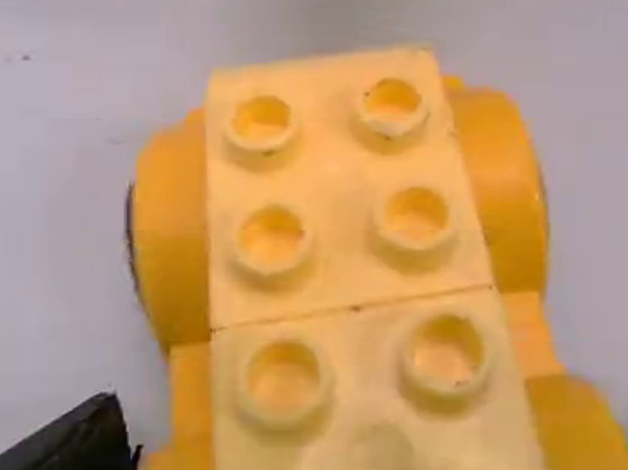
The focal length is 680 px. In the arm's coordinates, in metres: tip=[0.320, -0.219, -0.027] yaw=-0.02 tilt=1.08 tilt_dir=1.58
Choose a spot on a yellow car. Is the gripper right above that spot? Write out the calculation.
Yellow car: at (366, 305)
Spot straight below the gripper: (399, 427)
Offset right in the picture ≈ -0.001 m
Offset up in the picture ≈ 0.004 m
Picture right, in the arm's axes = (cos(yaw), sin(yaw)) = (cos(-0.02), sin(-0.02)) = (1.000, -0.020)
Picture up, in the arm's axes = (-sin(yaw), cos(yaw)) = (0.020, 1.000)
Move = offset right × picture right + offset up × picture up = -0.001 × (1.000, -0.020) + 0.004 × (0.020, 1.000) = (-0.001, 0.004) m
New position = tip + move = (0.320, -0.219) + (-0.001, 0.004) = (0.319, -0.215) m
Length of the move = √((-0.001)² + 0.004²) = 0.004 m
Lined up (within 0.02 m)? 0.004 < 0.02, so yes
